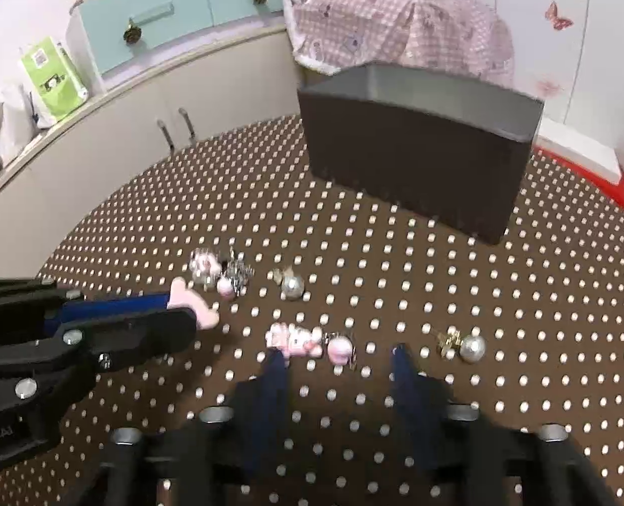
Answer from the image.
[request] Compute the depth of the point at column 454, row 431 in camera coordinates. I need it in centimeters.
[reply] 6.3
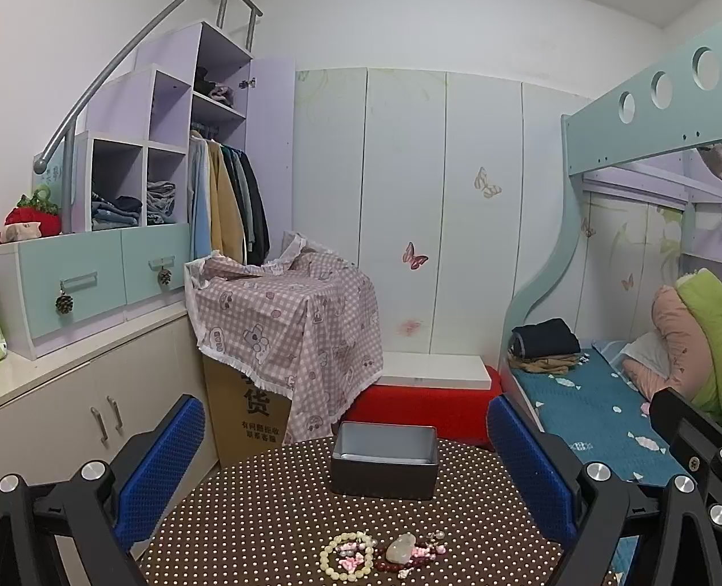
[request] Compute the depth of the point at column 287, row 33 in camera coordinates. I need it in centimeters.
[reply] 163.4
